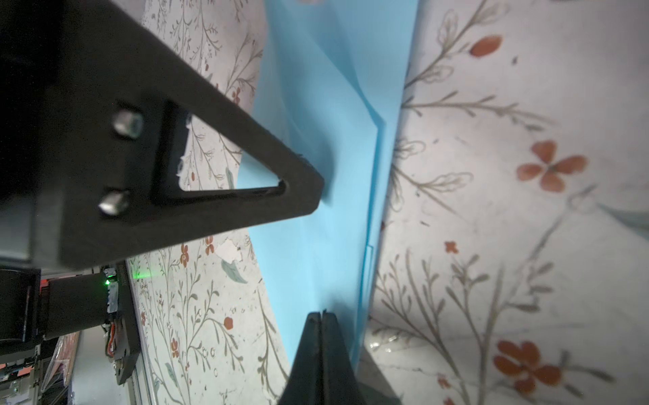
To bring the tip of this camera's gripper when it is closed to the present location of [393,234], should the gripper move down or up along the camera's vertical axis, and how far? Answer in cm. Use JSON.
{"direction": "up", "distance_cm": 3.8}

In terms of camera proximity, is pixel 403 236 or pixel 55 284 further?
pixel 55 284

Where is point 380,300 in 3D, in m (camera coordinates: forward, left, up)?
(0.086, -0.022, -0.037)

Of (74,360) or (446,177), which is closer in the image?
(446,177)

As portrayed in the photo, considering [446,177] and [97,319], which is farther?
[97,319]

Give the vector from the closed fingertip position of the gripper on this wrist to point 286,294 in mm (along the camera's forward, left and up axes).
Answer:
(22, 18, 4)

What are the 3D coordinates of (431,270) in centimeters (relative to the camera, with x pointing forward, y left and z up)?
(7.5, -3.6, -2.3)

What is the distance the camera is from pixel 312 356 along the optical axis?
0.069m

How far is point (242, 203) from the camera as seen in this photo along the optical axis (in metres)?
0.081

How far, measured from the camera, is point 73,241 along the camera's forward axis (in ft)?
0.191

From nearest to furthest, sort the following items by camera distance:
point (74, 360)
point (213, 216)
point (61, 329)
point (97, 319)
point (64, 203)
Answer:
point (64, 203), point (213, 216), point (61, 329), point (97, 319), point (74, 360)

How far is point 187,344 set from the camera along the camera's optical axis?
18.4 cm

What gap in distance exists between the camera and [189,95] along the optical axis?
6.4 cm

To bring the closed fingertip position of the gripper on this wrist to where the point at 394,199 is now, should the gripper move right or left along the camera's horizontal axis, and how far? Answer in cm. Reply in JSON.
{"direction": "right", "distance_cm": 2.8}

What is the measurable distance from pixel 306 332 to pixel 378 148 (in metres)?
0.068

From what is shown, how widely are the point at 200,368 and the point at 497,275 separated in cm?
20.0

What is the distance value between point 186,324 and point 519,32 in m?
0.253

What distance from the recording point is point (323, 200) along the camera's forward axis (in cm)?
10.3

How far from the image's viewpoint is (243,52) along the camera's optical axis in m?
0.157

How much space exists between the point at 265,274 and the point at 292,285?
0.069 ft

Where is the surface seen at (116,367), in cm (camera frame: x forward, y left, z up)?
(25.3, 23.2, -17.9)

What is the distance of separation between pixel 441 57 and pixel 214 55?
18.0cm

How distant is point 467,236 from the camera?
0.229 feet

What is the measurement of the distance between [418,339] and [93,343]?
59.4cm

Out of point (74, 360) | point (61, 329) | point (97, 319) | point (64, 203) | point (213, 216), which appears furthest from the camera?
point (74, 360)

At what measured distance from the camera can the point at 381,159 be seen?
0.282 ft

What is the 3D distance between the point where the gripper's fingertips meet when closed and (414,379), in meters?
0.037
